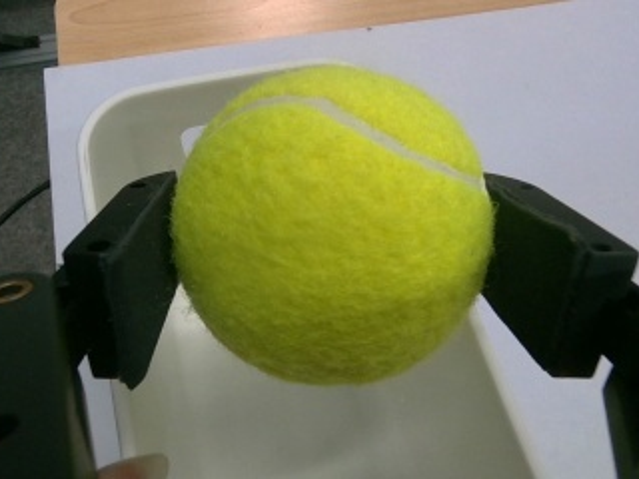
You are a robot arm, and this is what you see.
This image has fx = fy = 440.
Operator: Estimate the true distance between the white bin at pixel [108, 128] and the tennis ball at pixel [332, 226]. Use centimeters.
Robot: Roughly 10.1 cm.
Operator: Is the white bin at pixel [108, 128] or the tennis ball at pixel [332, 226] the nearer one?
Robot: The tennis ball, by the look of it.
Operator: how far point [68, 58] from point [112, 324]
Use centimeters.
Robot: ~27.9 cm
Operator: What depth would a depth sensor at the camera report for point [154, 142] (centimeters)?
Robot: Depth: 15.5 cm.
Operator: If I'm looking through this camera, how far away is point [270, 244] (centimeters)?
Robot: Close to 7.9 cm.
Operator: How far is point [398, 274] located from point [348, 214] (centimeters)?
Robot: Roughly 1.4 cm in a straight line.
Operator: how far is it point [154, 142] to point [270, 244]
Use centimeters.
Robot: Roughly 9.9 cm in a straight line.
